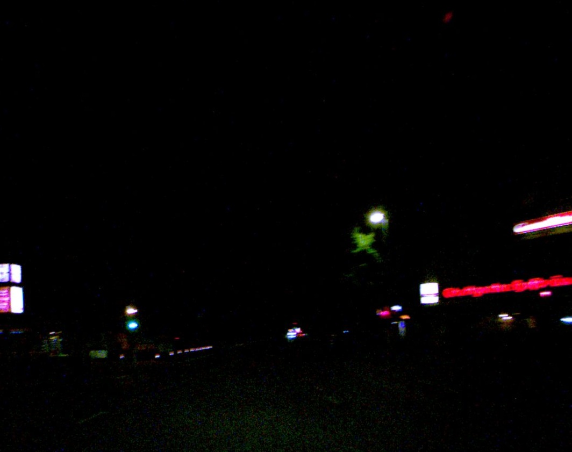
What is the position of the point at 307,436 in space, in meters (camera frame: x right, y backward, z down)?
(0.36, -7.63, 3.12)

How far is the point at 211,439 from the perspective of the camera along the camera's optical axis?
7318mm

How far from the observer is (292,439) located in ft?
24.0

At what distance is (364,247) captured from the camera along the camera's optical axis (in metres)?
32.2

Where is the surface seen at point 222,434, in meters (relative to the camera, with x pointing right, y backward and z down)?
(-0.94, -7.62, 3.14)

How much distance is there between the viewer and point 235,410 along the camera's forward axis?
10.4m

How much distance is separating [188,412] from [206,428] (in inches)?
75.0

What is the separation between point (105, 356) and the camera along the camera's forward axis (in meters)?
39.4

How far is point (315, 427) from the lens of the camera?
8.50 m

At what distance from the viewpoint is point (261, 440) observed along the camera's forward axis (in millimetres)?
7132

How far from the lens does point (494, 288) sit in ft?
103

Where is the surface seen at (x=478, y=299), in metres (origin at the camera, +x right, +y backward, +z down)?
(11.17, -31.97, 4.28)

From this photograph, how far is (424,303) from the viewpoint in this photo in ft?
134
